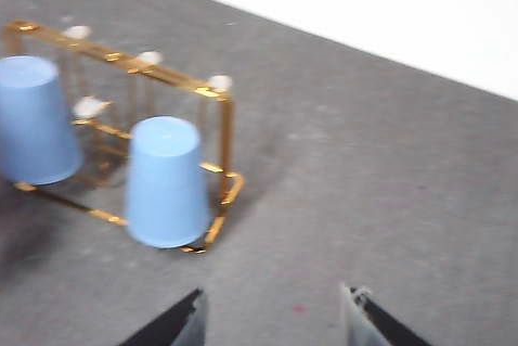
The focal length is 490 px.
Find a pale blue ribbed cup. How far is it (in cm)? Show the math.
Location: (38, 149)
Opposite edges: (28, 55), (42, 184)
Size in pixels = √((42 − 28)² + (184 − 55)²) = 130 px
Real size ≈ 12.2 cm
Distance from the camera = focal length × real size ÷ size in pixels = 490 × 12.2 ÷ 130 = 46.0 cm
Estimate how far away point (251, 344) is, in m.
0.471
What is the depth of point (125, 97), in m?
0.665
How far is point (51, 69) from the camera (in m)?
0.448
